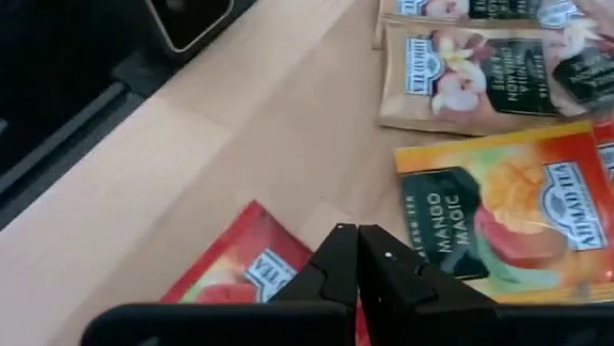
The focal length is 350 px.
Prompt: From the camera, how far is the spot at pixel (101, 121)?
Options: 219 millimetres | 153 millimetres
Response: 153 millimetres

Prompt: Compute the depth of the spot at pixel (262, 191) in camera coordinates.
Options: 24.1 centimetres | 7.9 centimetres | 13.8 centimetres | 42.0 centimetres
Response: 13.8 centimetres

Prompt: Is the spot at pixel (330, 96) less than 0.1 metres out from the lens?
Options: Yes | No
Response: No

